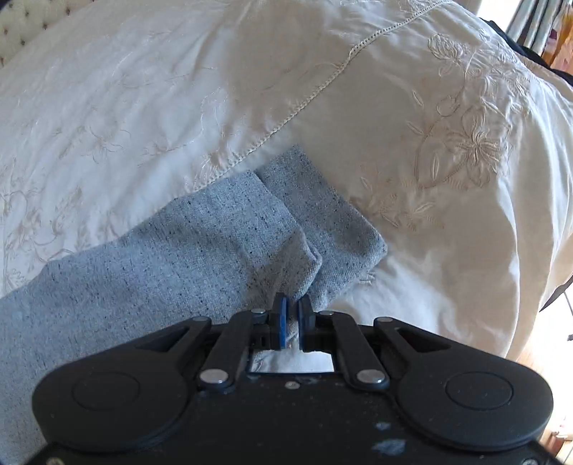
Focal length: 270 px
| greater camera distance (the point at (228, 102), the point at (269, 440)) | the point at (228, 102) |
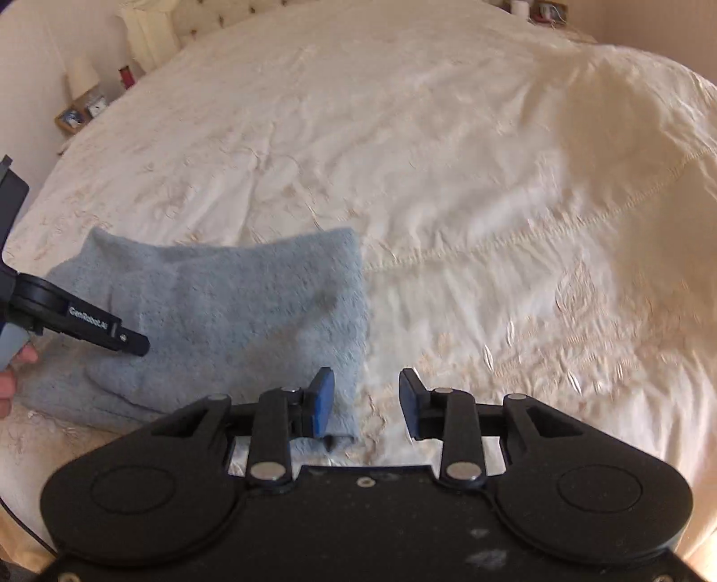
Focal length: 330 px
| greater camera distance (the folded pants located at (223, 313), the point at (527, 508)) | the folded pants located at (223, 313) |
